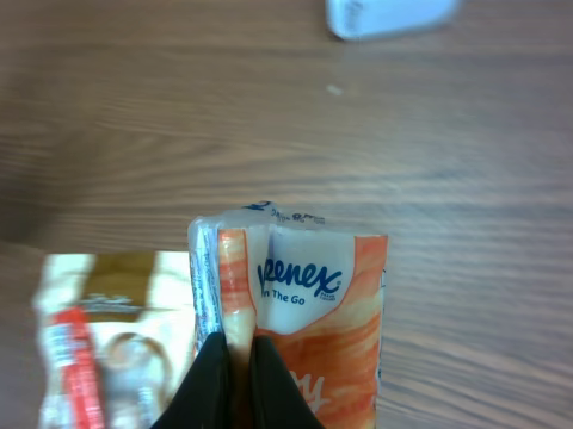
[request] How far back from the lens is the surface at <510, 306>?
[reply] 0.275 meters
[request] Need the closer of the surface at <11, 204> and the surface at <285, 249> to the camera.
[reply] the surface at <285, 249>
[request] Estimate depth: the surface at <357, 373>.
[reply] 0.101 meters
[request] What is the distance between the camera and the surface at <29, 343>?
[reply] 0.325 meters
